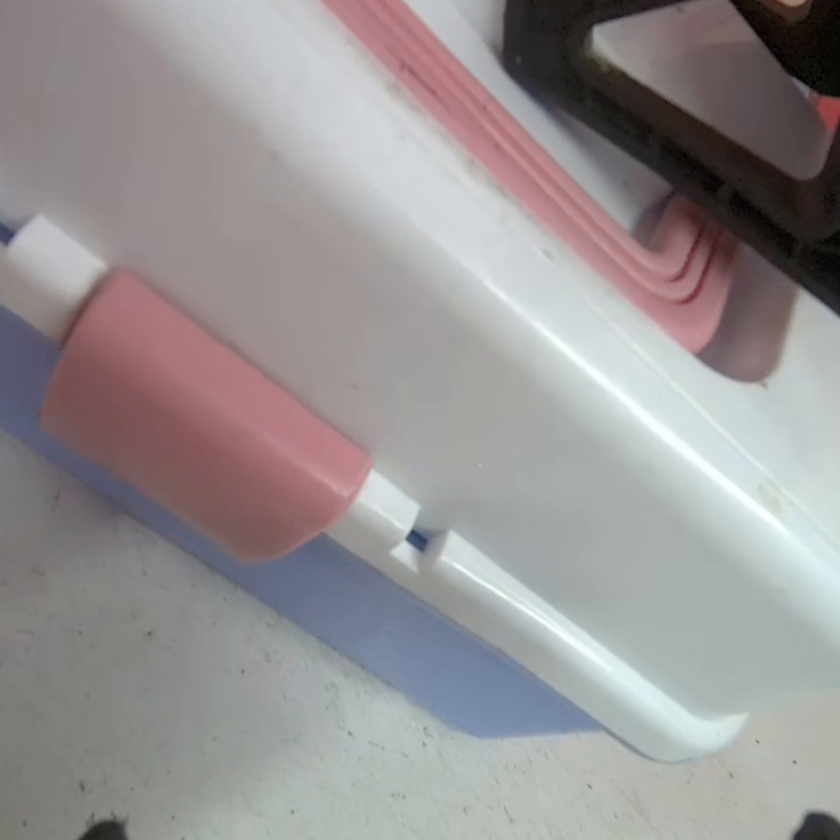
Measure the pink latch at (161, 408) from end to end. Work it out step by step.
True size ≈ 4.7 cm
Edges: (68, 336), (321, 531)
Size in the image = sqrt((321 - 68)^2 + (531 - 336)^2) = 319 px
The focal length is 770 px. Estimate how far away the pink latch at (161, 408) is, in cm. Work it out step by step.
Depth = focal length * true size / size in the image = 770 * 4.7 / 319 = 11.3 cm
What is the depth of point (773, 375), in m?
0.140
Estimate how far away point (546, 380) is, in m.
0.111
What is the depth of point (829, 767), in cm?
32.3
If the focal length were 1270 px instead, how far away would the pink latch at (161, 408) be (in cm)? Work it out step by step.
Depth = focal length * true size / size in the image = 1270 * 4.7 / 319 = 18.7 cm
